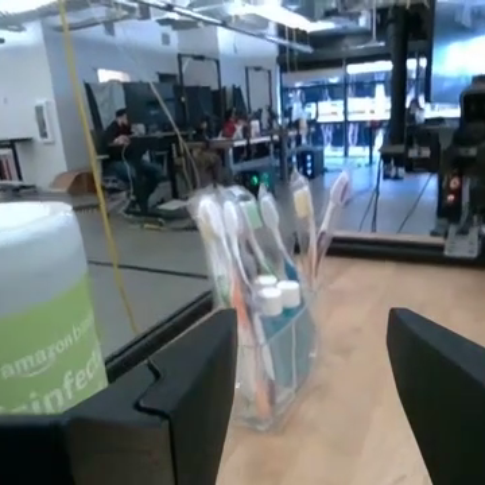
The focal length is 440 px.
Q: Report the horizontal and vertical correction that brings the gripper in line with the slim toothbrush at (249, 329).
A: left 0.03 meters and down 0.13 meters
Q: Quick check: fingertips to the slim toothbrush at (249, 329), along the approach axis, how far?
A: 0.22 meters
